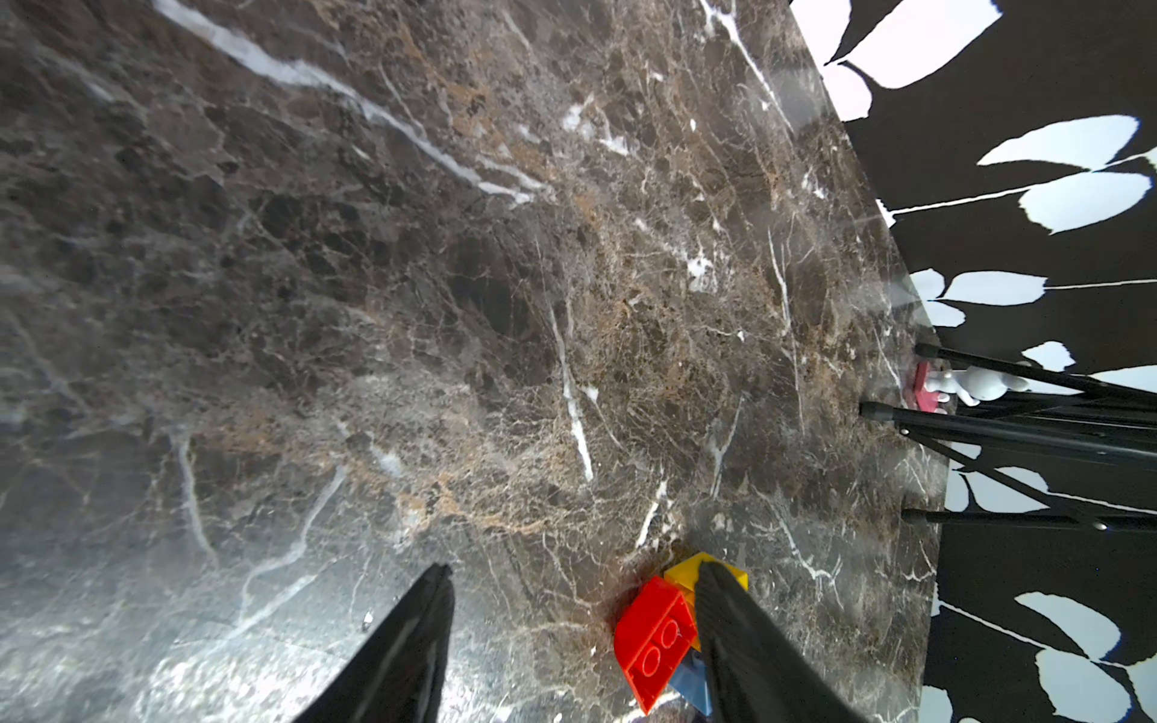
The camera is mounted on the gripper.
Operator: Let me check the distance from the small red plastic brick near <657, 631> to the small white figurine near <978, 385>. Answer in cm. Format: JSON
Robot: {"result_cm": 53}
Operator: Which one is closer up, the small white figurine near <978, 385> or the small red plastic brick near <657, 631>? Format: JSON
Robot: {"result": "small red plastic brick"}
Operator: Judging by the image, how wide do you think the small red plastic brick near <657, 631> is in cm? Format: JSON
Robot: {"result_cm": 4}
